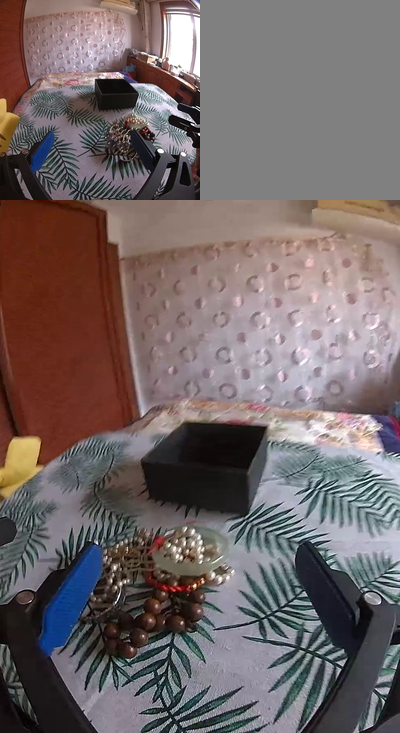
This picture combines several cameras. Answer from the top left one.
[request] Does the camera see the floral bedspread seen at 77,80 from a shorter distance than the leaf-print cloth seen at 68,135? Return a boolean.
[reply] false
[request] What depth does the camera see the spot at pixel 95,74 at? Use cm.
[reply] 145.2 cm
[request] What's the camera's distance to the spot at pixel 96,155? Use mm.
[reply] 174 mm
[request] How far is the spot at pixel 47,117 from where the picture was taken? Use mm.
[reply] 254 mm
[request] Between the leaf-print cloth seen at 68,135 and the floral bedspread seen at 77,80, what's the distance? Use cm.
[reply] 112.8 cm
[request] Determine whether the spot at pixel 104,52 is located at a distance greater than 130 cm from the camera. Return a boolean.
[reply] true
